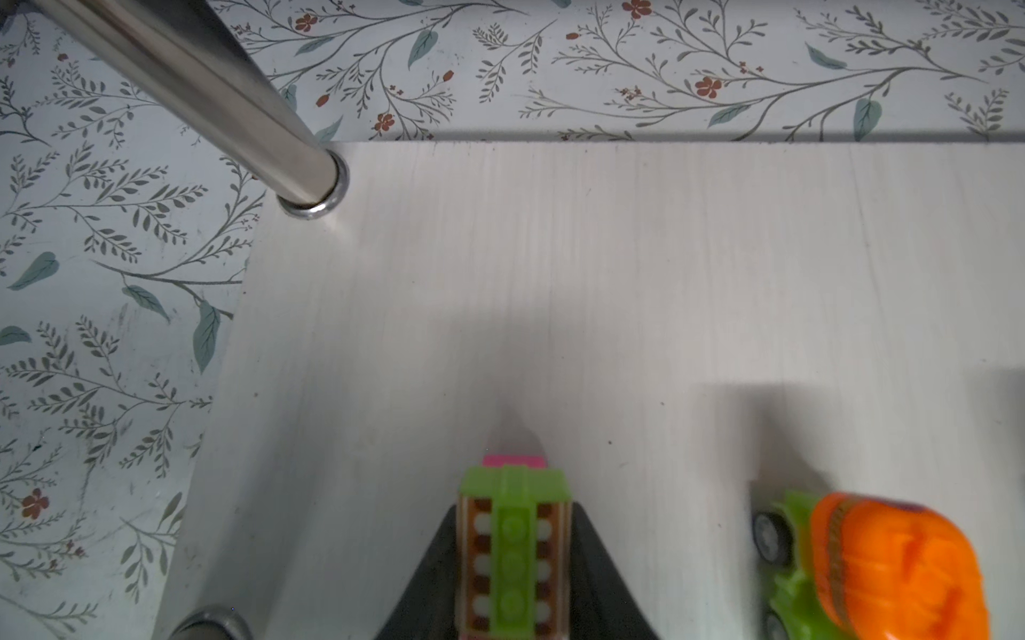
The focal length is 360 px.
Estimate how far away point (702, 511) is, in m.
0.111
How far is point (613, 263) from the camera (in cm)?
13.3
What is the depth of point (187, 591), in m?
0.116
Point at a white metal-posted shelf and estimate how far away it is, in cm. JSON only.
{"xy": [610, 278], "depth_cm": 13.2}
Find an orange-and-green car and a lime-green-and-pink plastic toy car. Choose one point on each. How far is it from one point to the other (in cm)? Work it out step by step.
Orange-and-green car: pixel (888, 566), depth ~ 7.5 cm
Lime-green-and-pink plastic toy car: pixel (513, 553), depth ~ 7.7 cm
Difference across the image ~ 7.8 cm
Depth difference = 7.7 - 7.5 = 0.2 cm
Total distance = sqrt(difference across the image**2 + depth difference**2) = sqrt(7.8**2 + 0.2**2) = 7.8 cm
